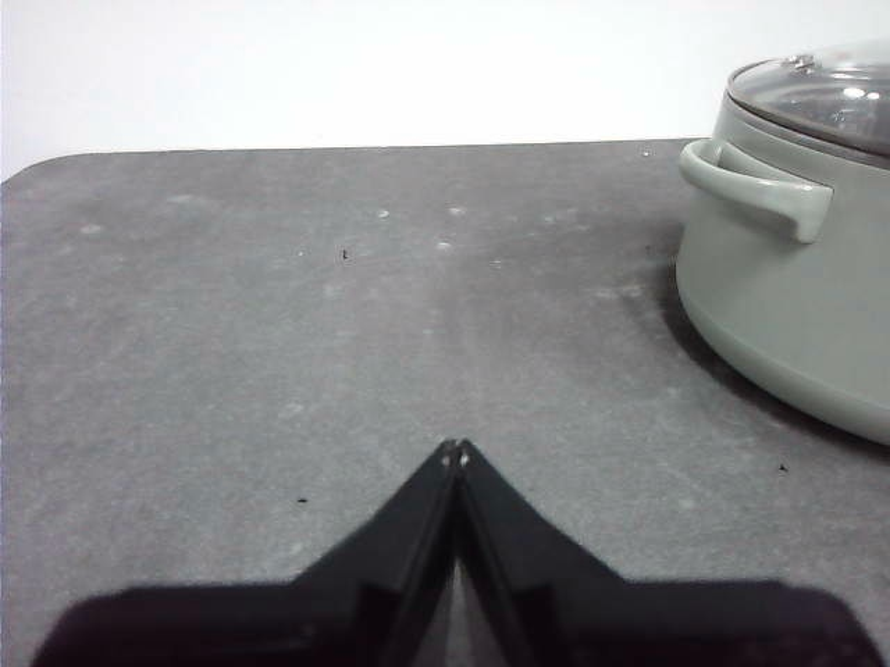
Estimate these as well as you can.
(1) I need the distance between the fingertips and the pot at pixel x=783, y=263.
Options: 22 centimetres | 45 centimetres
Solution: 22 centimetres
